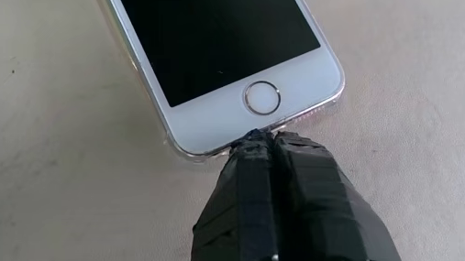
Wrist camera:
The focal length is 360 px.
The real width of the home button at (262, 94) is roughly 11 mm.
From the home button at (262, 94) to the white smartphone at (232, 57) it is 15 mm.
